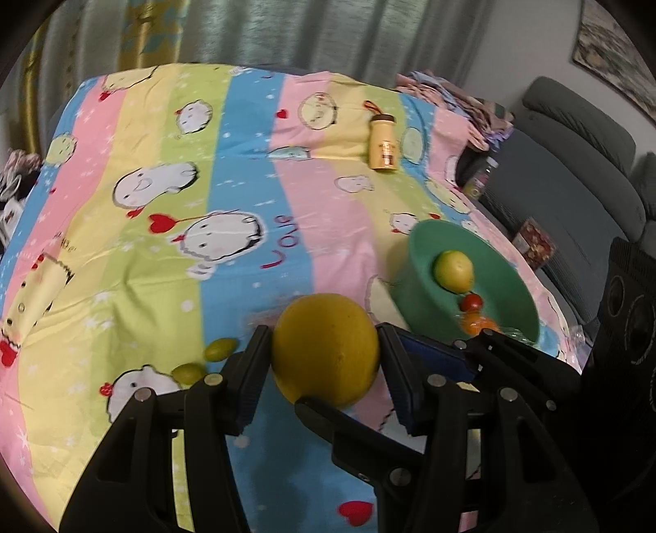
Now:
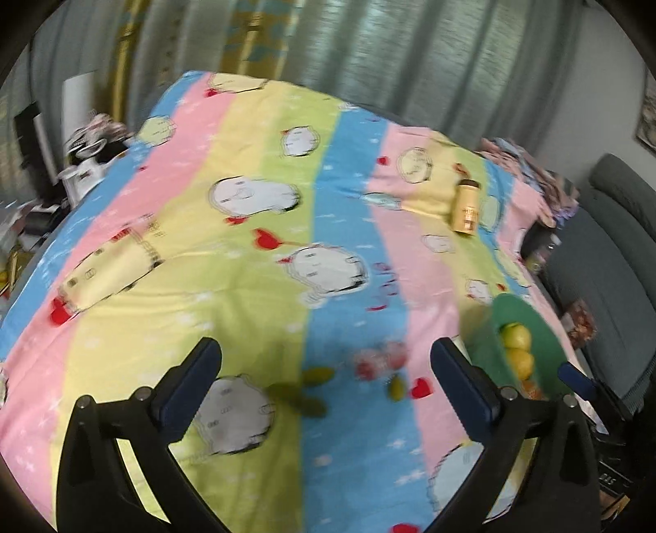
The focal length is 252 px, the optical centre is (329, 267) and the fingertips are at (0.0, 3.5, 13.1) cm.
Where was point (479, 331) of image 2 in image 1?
[403, 266]
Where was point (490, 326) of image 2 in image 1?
[412, 260]
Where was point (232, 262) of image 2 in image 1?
[126, 254]
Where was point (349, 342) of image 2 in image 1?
[248, 306]
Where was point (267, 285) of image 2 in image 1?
[158, 268]
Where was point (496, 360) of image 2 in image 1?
[424, 297]
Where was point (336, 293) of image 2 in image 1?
[228, 258]
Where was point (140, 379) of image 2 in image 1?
[70, 392]
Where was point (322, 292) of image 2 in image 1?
[214, 260]
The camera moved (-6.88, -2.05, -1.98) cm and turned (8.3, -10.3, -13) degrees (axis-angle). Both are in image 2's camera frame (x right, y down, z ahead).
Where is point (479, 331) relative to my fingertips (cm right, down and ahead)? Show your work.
Same point in image 1: (403, 266)
Lens distortion: too large to triangulate
Depth ≈ 27.7 cm
Right of the camera ≈ 19.3 cm
Down from the camera ≈ 8.2 cm
Offset = (right, down, depth) − fingertips = (19.3, 8.2, 27.7) − (0.0, 3.5, 13.1) = (19.3, 4.7, 14.6) cm
Between the fingers? no
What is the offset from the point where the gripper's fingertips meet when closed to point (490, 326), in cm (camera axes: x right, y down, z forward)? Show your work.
Same point in image 1: (412, 260)
Lens distortion: too large to triangulate
Depth ≈ 24.2 cm
Right of the camera ≈ 18.6 cm
Down from the camera ≈ 6.8 cm
Offset = (right, down, depth) − fingertips = (18.6, 6.8, 24.2) − (0.0, 3.5, 13.1) = (18.6, 3.3, 11.1) cm
Between the fingers? no
